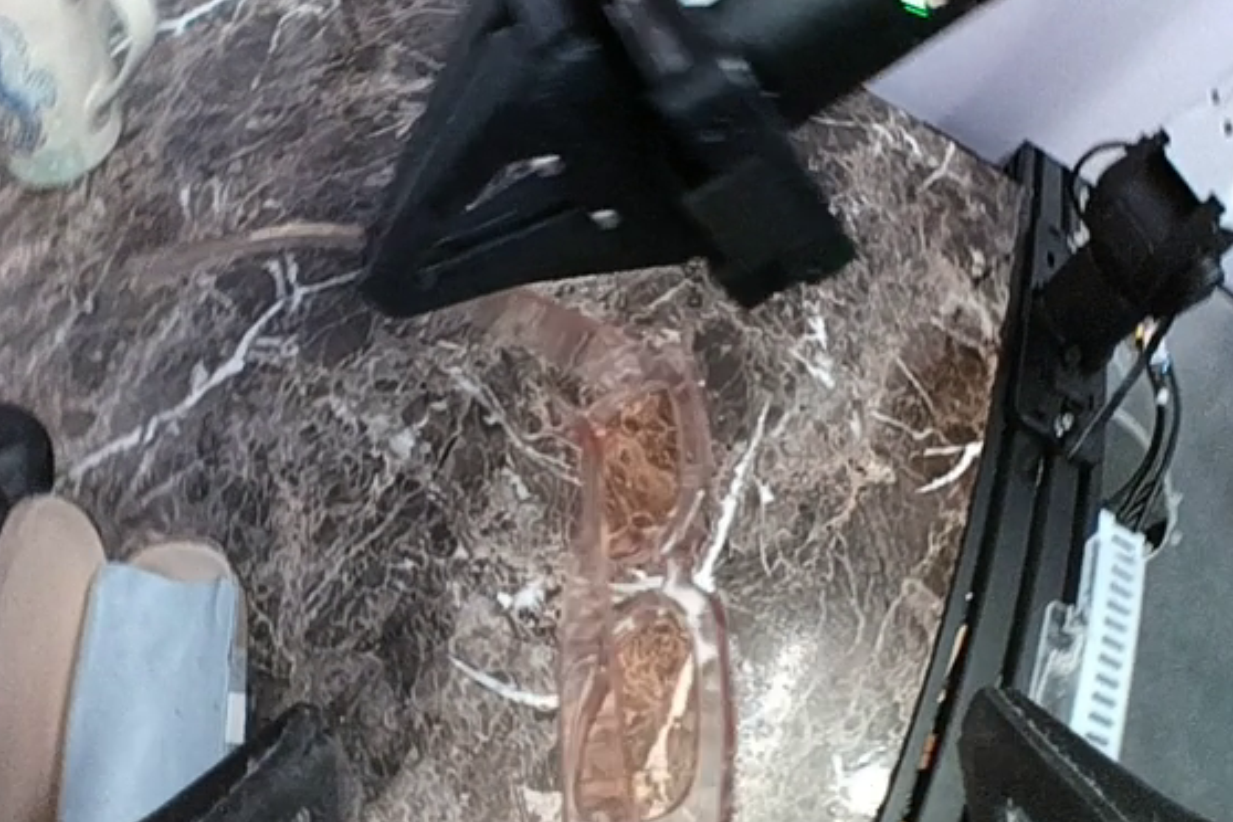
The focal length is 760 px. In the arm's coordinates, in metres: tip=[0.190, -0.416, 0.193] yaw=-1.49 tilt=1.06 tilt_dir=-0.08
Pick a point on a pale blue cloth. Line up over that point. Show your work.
Pale blue cloth: pixel (155, 708)
Where the gripper would land: (512, 790)
Offset right in the picture ≈ -0.129 m
Offset up in the picture ≈ 0.009 m
Picture right, in the arm's axes = (cos(yaw), sin(yaw)) = (cos(-1.49), sin(-1.49)) = (0.081, -0.997)
Picture up, in the arm's axes = (-sin(yaw), cos(yaw)) = (0.997, 0.081)
Move = offset right × picture right + offset up × picture up = -0.129 × (0.081, -0.997) + 0.009 × (0.997, 0.081) = (-0.001, 0.129) m
Target = tip + move = (0.190, -0.416) + (-0.001, 0.129) = (0.189, -0.287) m
Distance to move = √((-0.001)² + 0.129²) = 0.129 m
Lined up before the move (within 0.02 m)? 0.129 ≥ 0.02, so no
